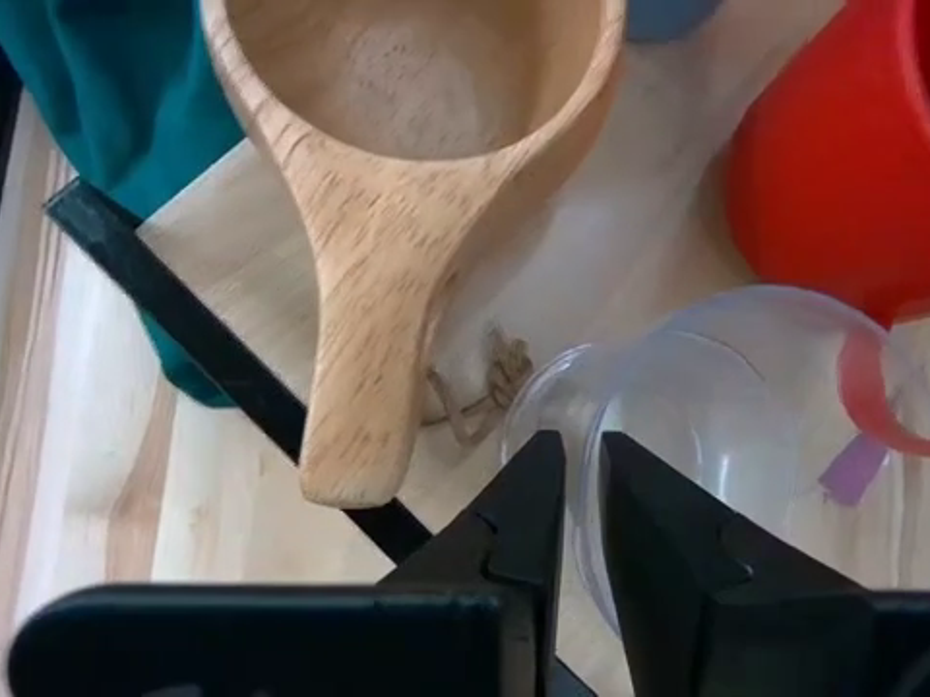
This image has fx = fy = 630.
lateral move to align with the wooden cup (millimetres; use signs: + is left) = 42
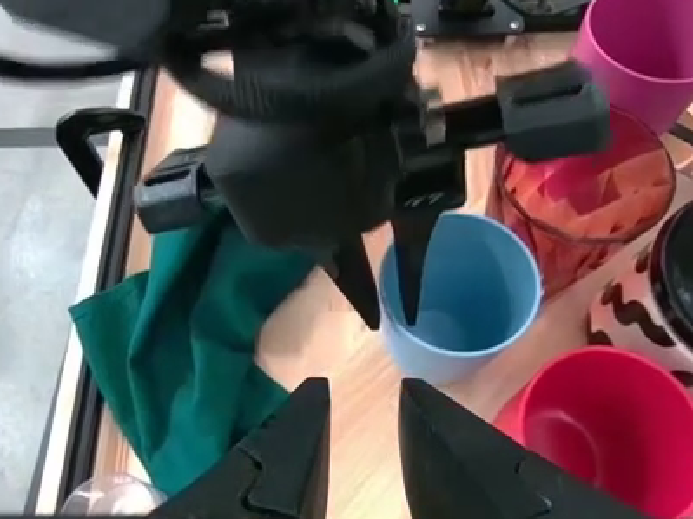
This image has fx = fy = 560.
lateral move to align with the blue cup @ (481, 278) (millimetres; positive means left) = -78
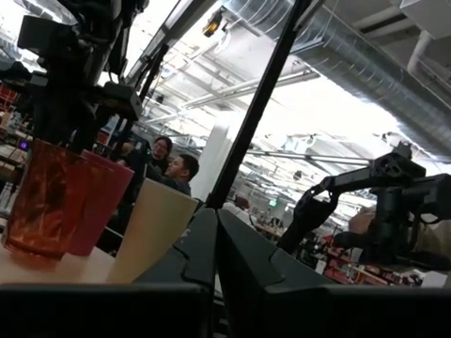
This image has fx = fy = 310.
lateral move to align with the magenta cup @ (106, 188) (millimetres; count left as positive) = 123
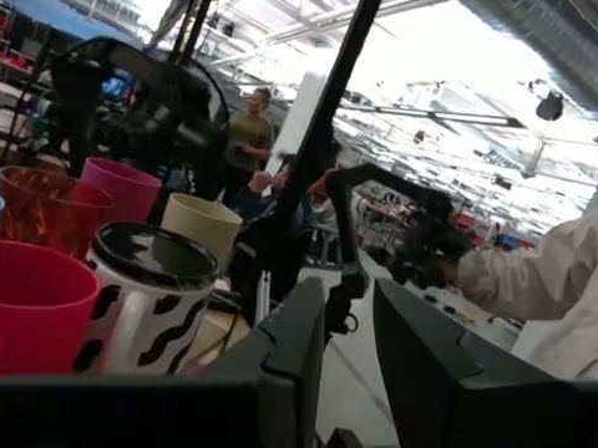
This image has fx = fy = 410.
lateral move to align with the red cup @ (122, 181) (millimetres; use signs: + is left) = 203
